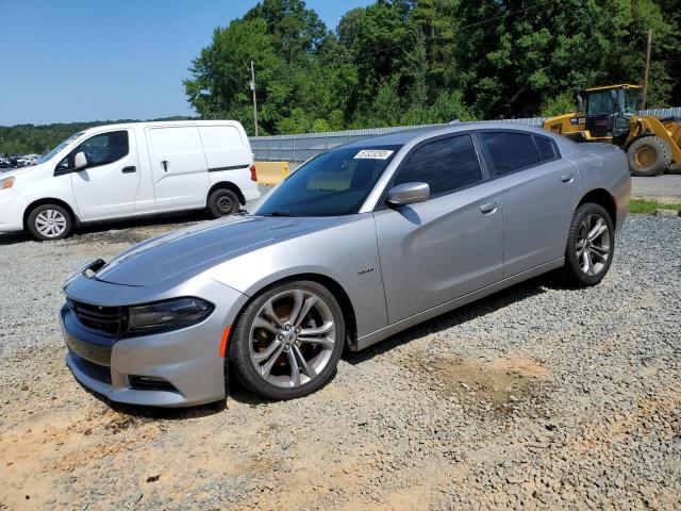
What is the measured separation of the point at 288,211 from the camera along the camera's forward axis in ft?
13.4

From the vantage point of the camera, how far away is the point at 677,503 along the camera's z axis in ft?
7.32

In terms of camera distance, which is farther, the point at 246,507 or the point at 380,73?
the point at 380,73

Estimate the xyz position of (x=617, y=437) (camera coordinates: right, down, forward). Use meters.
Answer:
(1.34, 0.88, 2.71)

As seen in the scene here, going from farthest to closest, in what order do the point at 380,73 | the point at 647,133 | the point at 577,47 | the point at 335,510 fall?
the point at 380,73, the point at 577,47, the point at 647,133, the point at 335,510

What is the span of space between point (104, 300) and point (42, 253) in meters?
6.46

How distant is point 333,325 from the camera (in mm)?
3340

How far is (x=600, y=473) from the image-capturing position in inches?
96.2

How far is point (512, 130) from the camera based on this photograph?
4.70 m

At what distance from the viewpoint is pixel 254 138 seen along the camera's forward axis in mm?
37375

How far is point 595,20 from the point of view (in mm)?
38656

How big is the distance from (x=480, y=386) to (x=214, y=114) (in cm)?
7380

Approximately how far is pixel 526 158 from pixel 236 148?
7.44 meters

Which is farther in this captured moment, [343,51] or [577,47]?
[343,51]

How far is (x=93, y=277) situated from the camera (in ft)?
11.4

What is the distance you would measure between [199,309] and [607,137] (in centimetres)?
1643

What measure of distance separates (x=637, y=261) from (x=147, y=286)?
4.97 meters

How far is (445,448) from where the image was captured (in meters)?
2.71

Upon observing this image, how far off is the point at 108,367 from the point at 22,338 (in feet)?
6.98

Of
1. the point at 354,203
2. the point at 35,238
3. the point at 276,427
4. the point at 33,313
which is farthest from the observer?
the point at 35,238

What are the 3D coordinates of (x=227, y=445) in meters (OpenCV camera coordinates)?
(-0.58, 0.97, 2.85)

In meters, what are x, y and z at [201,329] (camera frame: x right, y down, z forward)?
(-0.72, 0.38, 2.90)
